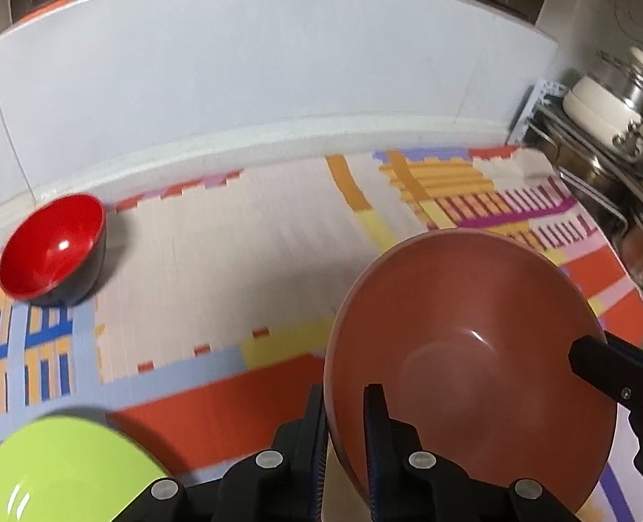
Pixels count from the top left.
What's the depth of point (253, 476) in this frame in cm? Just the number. 6.4
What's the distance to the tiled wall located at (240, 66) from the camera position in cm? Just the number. 30.6
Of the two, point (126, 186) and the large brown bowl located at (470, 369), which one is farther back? point (126, 186)
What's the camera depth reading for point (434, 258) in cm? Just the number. 14.2
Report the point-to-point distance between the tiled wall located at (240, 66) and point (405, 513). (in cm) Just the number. 36.9
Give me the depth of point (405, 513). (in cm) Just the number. 5.6
